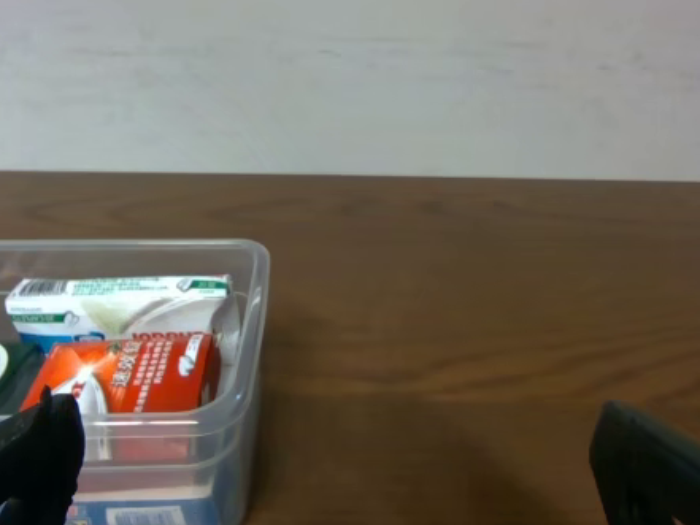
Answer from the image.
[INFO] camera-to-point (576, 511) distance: 26 cm
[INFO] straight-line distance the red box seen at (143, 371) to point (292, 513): 10 cm
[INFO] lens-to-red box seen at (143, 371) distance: 24 cm
